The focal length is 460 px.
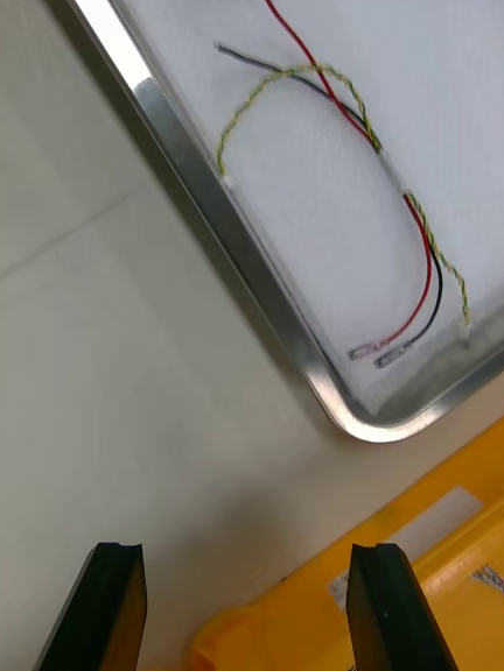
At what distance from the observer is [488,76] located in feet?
0.759

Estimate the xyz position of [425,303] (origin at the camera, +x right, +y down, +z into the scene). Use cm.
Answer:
(9.5, -1.8, 25.3)

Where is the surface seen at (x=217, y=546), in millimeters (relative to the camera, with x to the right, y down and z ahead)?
(-19, 117, 254)

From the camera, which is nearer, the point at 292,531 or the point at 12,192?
the point at 12,192

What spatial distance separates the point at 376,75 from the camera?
217mm

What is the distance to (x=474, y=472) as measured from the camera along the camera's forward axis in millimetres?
259

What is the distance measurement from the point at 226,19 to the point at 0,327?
0.165 metres

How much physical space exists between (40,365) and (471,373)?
0.708 feet

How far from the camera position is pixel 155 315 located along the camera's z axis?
8.53 inches

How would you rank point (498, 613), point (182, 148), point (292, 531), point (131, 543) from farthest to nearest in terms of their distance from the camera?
point (498, 613) > point (292, 531) > point (131, 543) > point (182, 148)

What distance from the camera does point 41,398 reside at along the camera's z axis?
0.684 feet

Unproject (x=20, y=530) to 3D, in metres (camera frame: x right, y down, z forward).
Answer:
(-0.111, 0.094, 0.218)

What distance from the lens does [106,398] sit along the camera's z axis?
219 mm

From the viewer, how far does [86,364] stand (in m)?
0.213

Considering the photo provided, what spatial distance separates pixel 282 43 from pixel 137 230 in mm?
106

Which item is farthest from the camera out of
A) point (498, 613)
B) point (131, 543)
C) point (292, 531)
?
point (498, 613)

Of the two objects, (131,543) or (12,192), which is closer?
(12,192)

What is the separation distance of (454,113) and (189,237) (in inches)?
5.85

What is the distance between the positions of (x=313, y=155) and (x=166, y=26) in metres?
0.083

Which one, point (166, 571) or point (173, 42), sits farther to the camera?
point (166, 571)

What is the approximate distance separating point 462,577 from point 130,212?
0.740ft

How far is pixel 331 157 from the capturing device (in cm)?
22.1

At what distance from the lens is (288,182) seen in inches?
8.61
